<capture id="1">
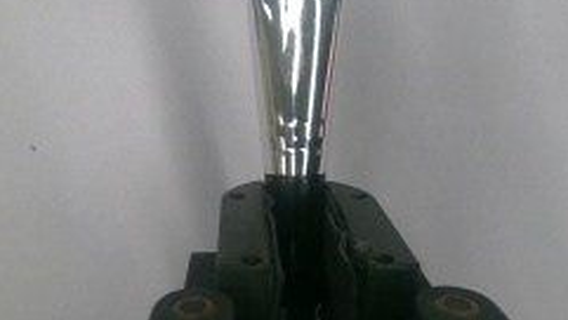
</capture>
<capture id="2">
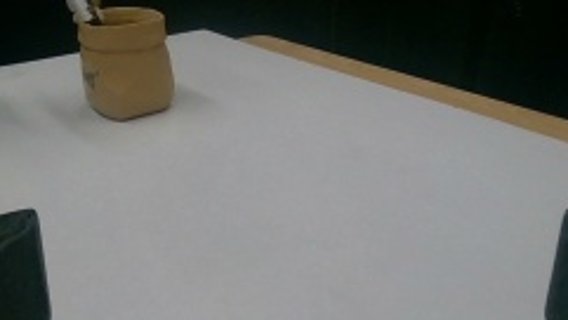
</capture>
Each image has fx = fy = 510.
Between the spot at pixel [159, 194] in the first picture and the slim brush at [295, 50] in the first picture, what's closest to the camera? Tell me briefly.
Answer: The slim brush at [295, 50] in the first picture is closer to the camera.
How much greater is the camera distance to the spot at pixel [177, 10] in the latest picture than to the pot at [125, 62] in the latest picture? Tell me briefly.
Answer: Approximately 83.4cm.
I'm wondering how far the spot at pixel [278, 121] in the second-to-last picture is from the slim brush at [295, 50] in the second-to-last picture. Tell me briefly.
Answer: Roughly 1.2cm.
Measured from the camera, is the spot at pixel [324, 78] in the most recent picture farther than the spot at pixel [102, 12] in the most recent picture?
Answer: Yes
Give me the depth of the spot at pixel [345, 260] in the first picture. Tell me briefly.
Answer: It's about 7.9cm away.
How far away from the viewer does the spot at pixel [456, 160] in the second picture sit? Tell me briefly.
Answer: Maybe 36.6cm.
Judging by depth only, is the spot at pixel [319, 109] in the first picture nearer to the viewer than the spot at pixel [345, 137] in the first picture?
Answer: Yes
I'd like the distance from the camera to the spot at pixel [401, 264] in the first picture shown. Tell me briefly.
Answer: That's 7.3cm.
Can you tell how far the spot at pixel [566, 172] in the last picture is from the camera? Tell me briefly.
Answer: 35.1cm or so.
